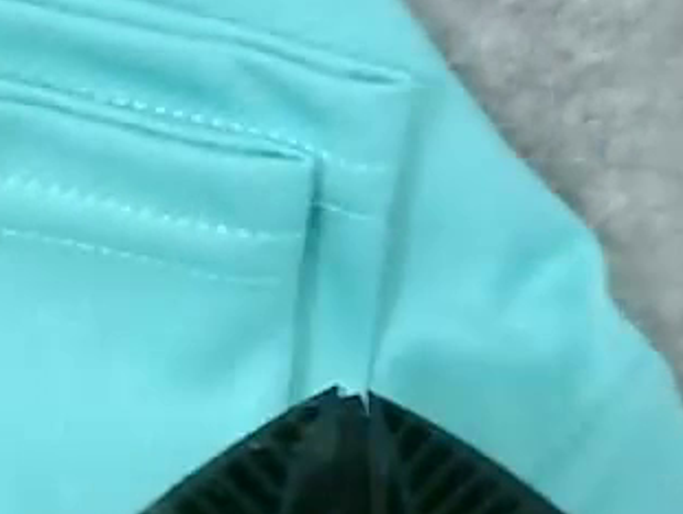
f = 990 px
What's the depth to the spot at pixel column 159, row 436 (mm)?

Around 145 mm

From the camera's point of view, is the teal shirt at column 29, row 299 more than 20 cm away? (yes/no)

No

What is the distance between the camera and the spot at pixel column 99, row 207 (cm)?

Around 13.6 cm

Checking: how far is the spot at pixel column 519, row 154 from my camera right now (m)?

Around 0.141 m

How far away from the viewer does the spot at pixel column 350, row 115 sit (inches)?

Around 5.2 in

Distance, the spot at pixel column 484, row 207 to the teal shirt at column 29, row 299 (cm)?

Around 6.3 cm

